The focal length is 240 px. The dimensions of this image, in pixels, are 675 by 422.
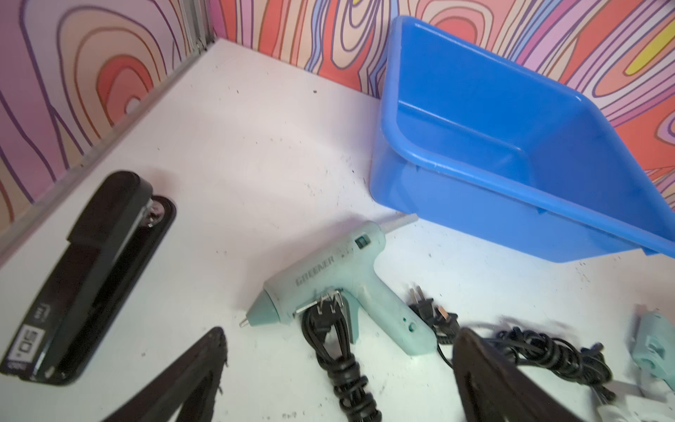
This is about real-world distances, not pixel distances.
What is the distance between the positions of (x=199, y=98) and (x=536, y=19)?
0.538 metres

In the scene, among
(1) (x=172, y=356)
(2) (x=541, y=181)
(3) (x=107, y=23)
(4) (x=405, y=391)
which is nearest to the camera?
(1) (x=172, y=356)

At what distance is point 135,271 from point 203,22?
1.401 feet

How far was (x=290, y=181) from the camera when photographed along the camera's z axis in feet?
1.044

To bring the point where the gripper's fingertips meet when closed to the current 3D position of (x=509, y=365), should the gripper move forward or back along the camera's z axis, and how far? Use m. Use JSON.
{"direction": "back", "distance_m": 0.023}

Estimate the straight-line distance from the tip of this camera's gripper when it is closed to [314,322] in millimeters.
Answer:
133

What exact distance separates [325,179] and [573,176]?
423 millimetres

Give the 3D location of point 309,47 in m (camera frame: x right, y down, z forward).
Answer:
(-0.057, -0.287, 0.452)

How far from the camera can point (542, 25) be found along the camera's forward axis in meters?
0.380

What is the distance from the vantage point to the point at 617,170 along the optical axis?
34.8cm

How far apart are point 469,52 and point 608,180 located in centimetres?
28.1

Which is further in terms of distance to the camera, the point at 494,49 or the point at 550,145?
the point at 550,145

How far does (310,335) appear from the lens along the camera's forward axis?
222mm

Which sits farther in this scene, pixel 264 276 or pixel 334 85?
pixel 334 85

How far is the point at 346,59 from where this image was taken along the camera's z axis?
0.460 metres

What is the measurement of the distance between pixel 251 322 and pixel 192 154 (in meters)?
0.213

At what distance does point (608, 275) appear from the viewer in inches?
15.66

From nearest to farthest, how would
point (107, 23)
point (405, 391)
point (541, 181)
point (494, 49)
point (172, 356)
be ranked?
point (172, 356), point (405, 391), point (107, 23), point (494, 49), point (541, 181)

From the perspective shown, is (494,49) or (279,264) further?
(494,49)

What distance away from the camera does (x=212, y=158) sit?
0.996ft

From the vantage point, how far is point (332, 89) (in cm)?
44.6

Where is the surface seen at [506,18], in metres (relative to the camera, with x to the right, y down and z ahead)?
(0.271, -0.285, 0.381)

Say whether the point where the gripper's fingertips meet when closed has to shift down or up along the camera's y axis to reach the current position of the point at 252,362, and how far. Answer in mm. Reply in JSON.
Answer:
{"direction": "down", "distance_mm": 80}

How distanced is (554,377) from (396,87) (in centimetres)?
37.2

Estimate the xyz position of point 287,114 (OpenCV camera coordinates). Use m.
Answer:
(-0.082, -0.140, 0.381)

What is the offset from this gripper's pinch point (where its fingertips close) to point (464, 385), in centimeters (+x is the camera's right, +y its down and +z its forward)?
(4.7, 1.2, -0.7)

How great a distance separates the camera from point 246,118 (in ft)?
1.157
